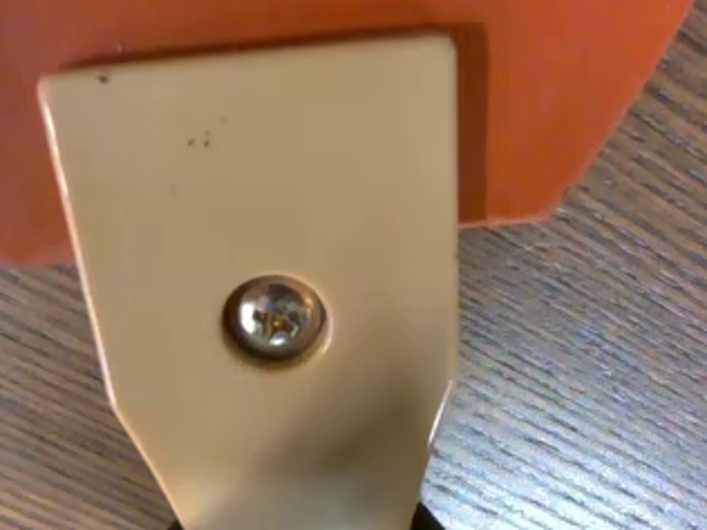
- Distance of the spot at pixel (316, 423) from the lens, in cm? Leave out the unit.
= 6.6
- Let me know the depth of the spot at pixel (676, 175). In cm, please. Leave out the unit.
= 8.0
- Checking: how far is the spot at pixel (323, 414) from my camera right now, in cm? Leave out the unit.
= 6.6
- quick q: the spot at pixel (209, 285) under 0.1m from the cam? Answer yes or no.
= Yes.
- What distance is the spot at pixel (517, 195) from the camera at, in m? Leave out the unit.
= 0.064
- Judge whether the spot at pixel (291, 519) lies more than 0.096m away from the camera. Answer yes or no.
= No.
